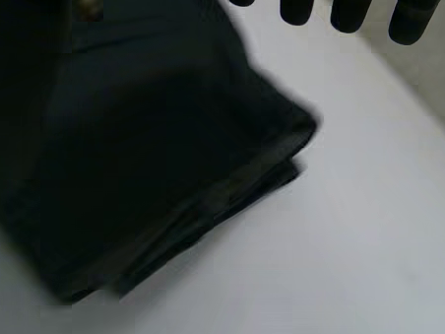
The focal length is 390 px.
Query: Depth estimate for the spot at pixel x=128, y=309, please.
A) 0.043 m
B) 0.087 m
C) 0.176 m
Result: C
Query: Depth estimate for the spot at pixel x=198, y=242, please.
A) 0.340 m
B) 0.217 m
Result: B
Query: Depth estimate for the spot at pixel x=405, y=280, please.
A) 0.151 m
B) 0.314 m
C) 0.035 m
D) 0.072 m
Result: B
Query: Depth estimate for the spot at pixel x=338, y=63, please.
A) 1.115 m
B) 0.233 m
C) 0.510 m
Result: C
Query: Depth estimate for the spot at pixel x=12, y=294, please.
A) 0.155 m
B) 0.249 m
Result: A
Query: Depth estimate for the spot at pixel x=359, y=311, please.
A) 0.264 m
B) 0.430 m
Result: A
